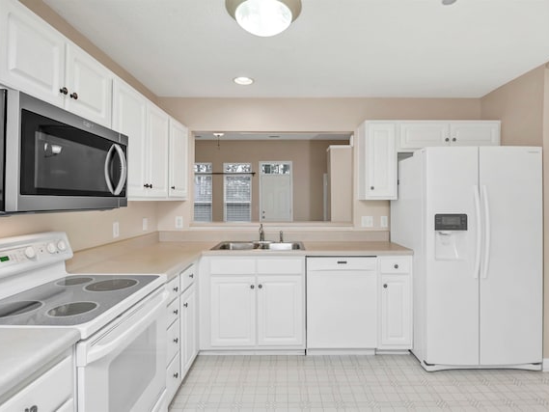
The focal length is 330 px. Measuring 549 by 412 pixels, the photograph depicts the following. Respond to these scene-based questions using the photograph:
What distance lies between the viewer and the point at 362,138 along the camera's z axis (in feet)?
10.4

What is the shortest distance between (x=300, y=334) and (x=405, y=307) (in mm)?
888

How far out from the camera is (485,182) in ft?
7.88

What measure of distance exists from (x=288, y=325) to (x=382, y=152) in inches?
68.2

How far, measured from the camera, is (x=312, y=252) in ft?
8.76

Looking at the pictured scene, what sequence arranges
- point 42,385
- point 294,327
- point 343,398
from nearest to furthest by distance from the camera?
point 42,385, point 343,398, point 294,327

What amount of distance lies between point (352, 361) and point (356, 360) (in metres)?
0.04

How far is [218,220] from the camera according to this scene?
6714 mm

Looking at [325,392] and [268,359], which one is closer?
[325,392]

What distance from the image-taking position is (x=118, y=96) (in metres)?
1.99

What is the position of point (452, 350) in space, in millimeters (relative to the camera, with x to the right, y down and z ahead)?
(1329, 1076, 2436)

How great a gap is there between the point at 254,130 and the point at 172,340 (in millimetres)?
2070

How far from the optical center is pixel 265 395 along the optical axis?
2203 millimetres

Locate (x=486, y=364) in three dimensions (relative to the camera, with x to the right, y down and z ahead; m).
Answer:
(1.57, 1.17, 2.41)

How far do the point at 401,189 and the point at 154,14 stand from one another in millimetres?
2291

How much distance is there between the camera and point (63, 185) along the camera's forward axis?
1.36 meters

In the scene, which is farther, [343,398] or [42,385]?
[343,398]

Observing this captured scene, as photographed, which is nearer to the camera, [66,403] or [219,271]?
[66,403]

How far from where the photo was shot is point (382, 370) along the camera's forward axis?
2.52m

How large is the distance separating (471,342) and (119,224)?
111 inches

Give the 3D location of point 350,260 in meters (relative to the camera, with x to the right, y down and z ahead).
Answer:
(0.62, 0.44, 2.69)

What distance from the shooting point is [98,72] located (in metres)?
1.79

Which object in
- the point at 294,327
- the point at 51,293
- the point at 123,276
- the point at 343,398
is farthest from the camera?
the point at 294,327
